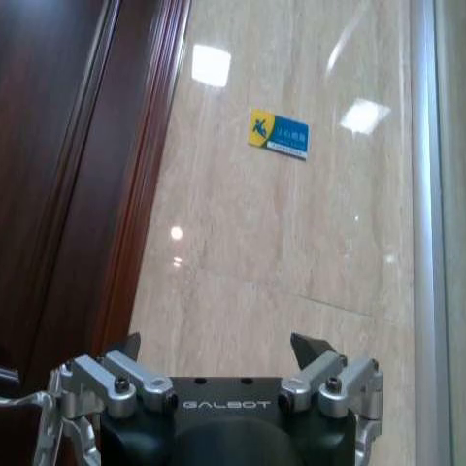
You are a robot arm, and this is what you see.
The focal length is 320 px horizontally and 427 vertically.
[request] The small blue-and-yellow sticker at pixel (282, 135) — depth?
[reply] 646 mm
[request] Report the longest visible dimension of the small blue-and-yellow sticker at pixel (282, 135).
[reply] 122 mm
